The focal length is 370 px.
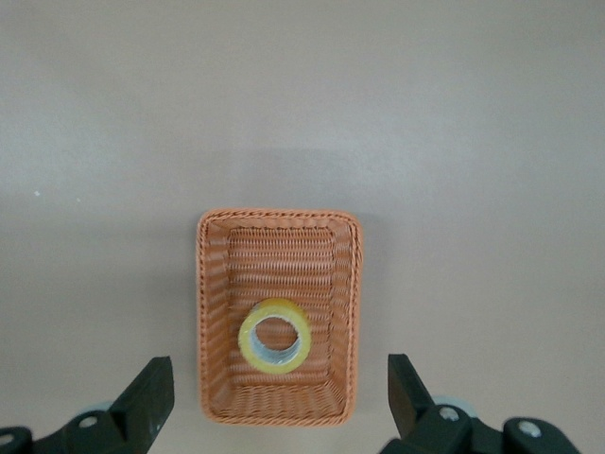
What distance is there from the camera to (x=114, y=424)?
106 millimetres

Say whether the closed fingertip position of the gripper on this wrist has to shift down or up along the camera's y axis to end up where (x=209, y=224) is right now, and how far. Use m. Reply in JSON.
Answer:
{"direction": "up", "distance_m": 0.066}

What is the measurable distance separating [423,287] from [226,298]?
32.7cm

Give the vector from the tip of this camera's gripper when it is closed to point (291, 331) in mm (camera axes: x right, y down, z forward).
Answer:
(-11, 114, 455)

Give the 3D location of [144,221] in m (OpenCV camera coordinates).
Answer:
(-0.264, -0.011, 0.600)

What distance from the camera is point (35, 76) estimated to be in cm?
57.5

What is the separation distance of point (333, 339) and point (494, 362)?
281 mm

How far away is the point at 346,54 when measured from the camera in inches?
22.33

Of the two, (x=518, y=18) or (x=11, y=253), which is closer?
(x=518, y=18)

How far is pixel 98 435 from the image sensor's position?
9.7cm

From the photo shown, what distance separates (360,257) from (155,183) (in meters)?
0.349

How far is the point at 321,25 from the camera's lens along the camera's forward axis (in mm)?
563

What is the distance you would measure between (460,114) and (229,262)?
1.446ft

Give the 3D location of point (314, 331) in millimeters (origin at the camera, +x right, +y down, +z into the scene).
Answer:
(16, 174, 617)

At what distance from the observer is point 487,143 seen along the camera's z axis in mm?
580

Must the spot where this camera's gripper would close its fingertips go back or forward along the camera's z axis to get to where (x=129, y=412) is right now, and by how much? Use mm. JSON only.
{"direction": "back", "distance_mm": 50}

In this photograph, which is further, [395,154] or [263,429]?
[263,429]

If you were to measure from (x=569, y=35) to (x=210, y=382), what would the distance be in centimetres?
77.9

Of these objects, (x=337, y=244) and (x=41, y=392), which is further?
(x=41, y=392)

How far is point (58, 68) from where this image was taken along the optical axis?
574mm

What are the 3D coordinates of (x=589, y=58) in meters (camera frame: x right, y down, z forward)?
(0.441, -0.264, 0.563)

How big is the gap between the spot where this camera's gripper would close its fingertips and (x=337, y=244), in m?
0.430

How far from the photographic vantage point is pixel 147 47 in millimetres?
569

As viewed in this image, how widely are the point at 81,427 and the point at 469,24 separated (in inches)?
26.37

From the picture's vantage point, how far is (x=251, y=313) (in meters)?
0.568
